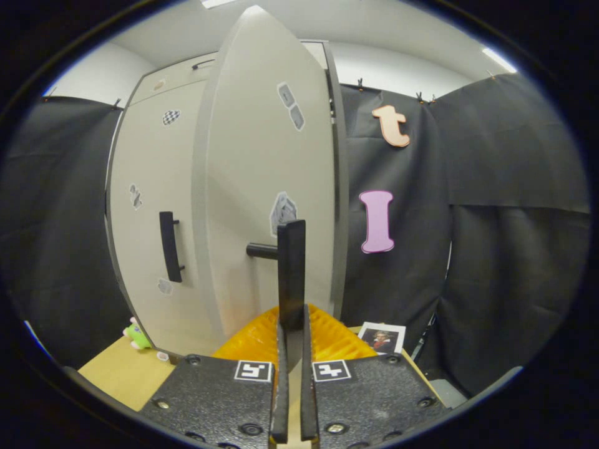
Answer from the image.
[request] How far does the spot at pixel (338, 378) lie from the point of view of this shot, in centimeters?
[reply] 5.2
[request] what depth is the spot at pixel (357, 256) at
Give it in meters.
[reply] 0.902
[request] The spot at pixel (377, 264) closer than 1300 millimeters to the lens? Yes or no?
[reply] yes
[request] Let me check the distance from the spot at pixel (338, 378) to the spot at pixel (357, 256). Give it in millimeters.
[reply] 895
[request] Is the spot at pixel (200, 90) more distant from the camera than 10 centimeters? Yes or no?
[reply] yes
